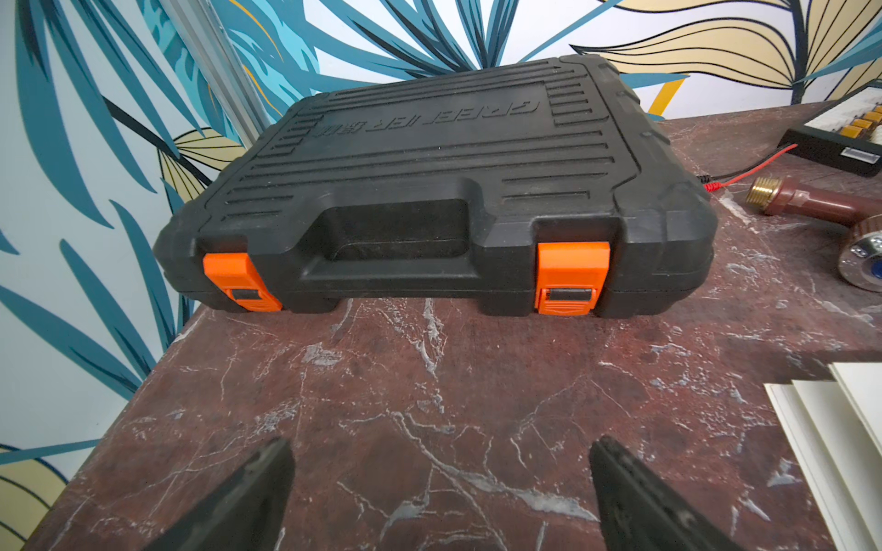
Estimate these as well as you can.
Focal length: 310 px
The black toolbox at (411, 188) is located 15.6 cm from the end effector's fingertips.
